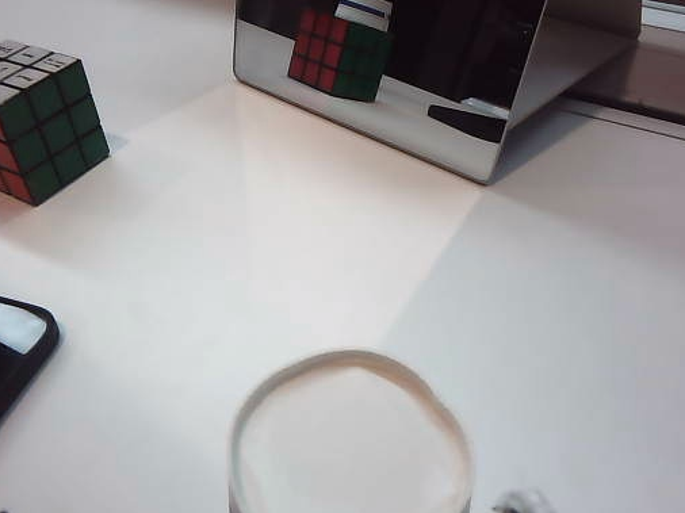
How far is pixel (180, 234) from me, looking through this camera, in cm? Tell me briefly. Roughly 30.8 centimetres from the viewpoint.
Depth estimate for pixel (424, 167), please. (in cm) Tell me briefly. Roughly 35.0 centimetres from the viewpoint.
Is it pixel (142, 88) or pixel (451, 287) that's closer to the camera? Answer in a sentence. Pixel (451, 287) sits closer.
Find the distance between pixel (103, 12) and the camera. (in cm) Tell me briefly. Depth: 49.8 centimetres.
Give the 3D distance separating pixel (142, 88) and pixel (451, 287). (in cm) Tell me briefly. approx 25.8 centimetres
